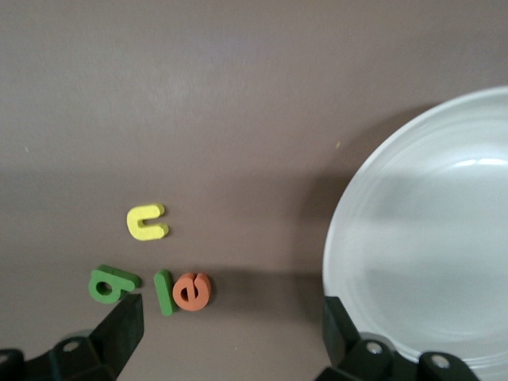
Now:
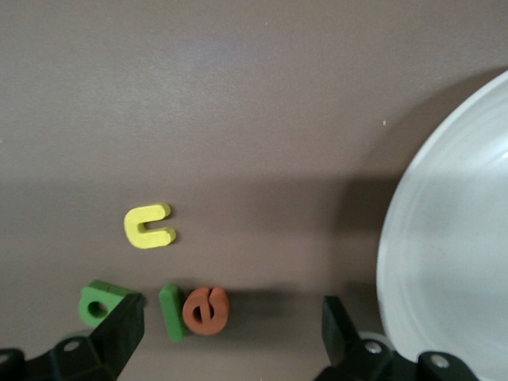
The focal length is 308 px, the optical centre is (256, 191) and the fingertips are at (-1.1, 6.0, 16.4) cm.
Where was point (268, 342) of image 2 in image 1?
[241, 316]
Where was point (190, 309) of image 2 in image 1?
[179, 290]
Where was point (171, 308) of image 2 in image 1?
[163, 288]
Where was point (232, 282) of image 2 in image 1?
[213, 268]
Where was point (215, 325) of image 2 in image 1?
[199, 302]
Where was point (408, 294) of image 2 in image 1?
[351, 277]
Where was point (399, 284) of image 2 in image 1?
[344, 268]
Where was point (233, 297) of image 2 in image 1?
[214, 280]
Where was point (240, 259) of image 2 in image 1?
[220, 249]
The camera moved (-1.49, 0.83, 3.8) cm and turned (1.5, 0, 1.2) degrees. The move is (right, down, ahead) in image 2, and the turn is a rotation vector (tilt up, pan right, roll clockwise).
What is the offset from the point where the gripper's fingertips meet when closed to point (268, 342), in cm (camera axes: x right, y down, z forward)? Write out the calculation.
Match in image 1: (241, 316)
Lens distortion: small
Corrected for the turn = (241, 316) rotated by (-1.5, 0, -1.2) degrees = (244, 326)
Parallax in x = 244 - 268 = -24 px
Pixels from centre = 244 - 256 = -12 px
Depth = (focal length * move right - pixels from centre * move ahead) / parallax = (308 * (-1.49) - (-12) * 3.8) / (-24) = (-458.92 - (-45.6)) / (-24) = -413.32 / (-24) = 17.2 cm
Right of the camera = (x - centre x) * depth / focal length = (268 - 256) * 17.2 / 308 = 0.7 cm
Down from the camera = (y - centre y) * depth / focal length = (342 - 191) * 17.2 / 308 = 8.4 cm
Offset = (right, down, depth) - fingertips = (0.7, 8.4, 17.2) - (-1.1, 6.0, 16.4) = (1.8, 2.4, 0.8) cm
Between the fingers? no
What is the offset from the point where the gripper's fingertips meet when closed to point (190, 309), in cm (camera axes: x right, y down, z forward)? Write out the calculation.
Match in image 1: (179, 290)
Lens distortion: small
Corrected for the turn = (179, 290) rotated by (-1.5, 0, -1.2) degrees = (181, 301)
Parallax in x = 181 - 190 = -9 px, too small to triangulate
Depth by eye ≈ 17.0 cm
Right of the camera = (x - centre x) * depth / focal length = (190 - 256) * 17.0 / 308 = -3.6 cm
Down from the camera = (y - centre y) * depth / focal length = (309 - 191) * 17.0 / 308 = 6.5 cm
Offset = (right, down, depth) - fingertips = (-3.6, 6.5, 17.0) - (-1.1, 6.0, 16.4) = (-2.5, 0.5, 0.6) cm
Between the fingers? maybe
